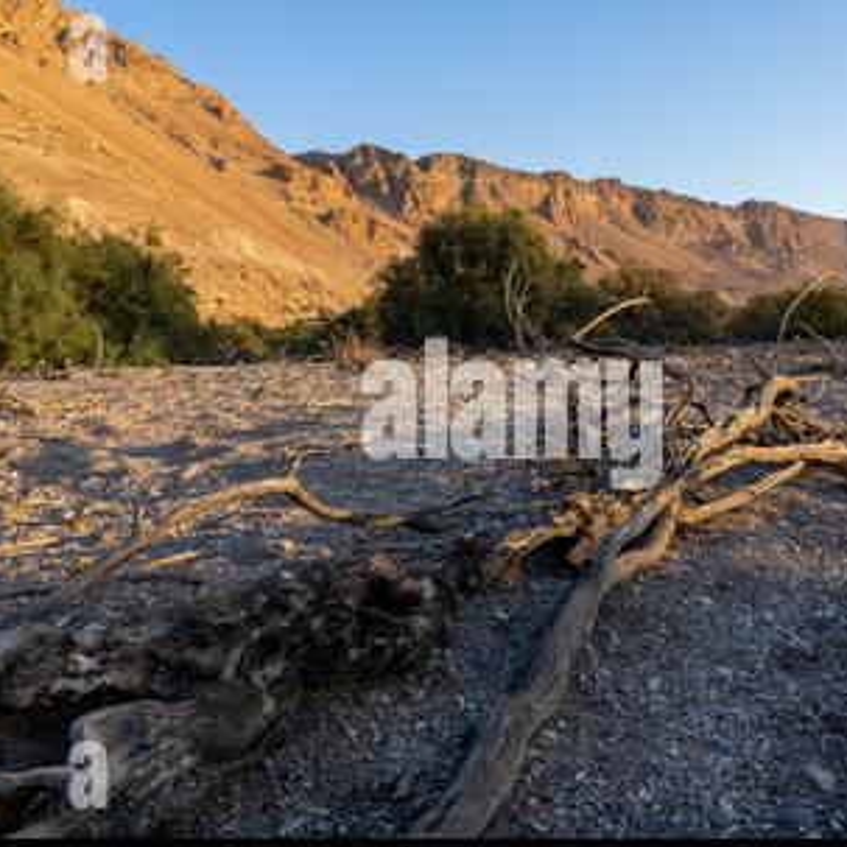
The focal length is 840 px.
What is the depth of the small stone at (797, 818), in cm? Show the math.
Edges: (778, 820), (816, 820)
True size ≈ 8.0 cm
Size in pixels = 816 - 778 = 38 px
Distance from the camera = focal length · true size / size in pixels = 840 · 8.0 / 38 = 176.8 cm
